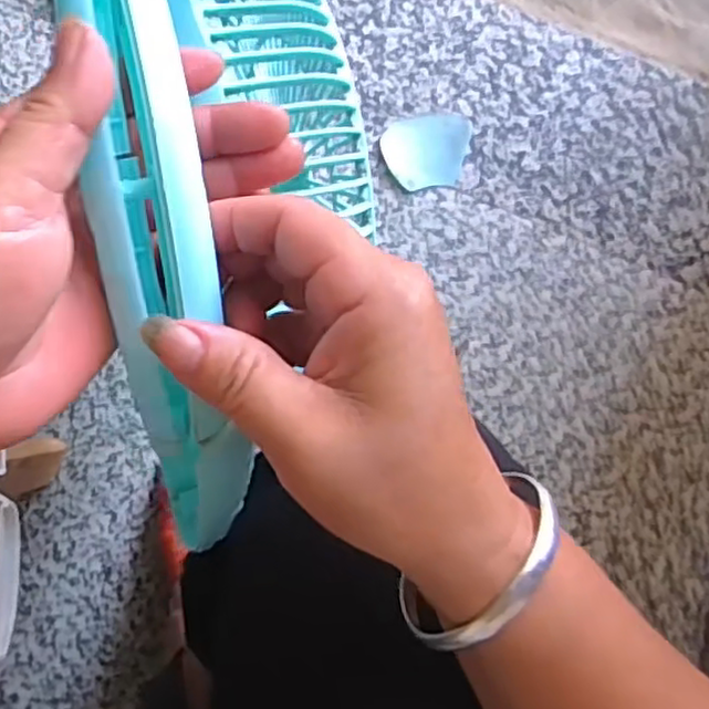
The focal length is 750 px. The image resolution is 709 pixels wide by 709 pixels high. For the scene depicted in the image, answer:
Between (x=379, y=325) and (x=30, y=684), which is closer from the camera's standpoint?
(x=379, y=325)

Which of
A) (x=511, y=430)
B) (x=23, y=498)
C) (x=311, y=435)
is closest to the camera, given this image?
(x=311, y=435)

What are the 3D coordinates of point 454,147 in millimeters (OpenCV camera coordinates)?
(94, -202, 731)

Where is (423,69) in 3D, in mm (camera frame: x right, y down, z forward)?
(66, -281, 726)

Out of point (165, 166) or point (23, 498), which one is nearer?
point (165, 166)

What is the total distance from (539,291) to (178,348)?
59.0 cm

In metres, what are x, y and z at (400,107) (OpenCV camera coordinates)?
(0.044, -0.242, 0.724)

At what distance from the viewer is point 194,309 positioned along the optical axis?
215mm

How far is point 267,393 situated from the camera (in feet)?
0.666

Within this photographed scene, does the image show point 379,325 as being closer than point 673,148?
Yes

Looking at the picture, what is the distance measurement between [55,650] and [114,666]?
0.177ft

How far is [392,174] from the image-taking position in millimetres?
716

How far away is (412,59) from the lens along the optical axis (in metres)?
0.723

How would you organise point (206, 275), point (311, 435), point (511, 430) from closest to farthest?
point (311, 435) → point (206, 275) → point (511, 430)

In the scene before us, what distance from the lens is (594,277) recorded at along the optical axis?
0.756 m

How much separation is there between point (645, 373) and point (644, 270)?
98 millimetres

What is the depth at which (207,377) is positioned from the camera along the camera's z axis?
208 mm

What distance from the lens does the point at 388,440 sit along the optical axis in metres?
0.198

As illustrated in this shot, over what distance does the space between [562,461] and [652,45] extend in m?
0.424

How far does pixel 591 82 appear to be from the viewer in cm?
75.6

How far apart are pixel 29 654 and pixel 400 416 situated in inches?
24.08

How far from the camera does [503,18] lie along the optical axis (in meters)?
0.739

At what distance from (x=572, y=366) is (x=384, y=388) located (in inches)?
23.18
